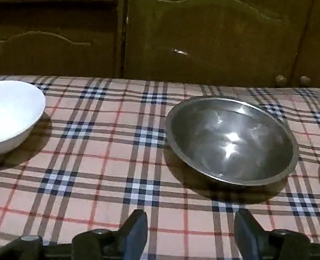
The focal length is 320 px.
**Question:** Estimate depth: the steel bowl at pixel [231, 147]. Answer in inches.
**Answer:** approximately 17.1 in

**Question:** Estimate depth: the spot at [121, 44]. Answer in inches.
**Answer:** approximately 26.7 in

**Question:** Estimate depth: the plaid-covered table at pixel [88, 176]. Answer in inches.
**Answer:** approximately 14.7 in

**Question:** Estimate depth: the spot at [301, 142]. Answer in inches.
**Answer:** approximately 18.1 in

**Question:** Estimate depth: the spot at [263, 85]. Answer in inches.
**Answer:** approximately 27.0 in

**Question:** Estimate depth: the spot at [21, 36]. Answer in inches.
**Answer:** approximately 26.7 in

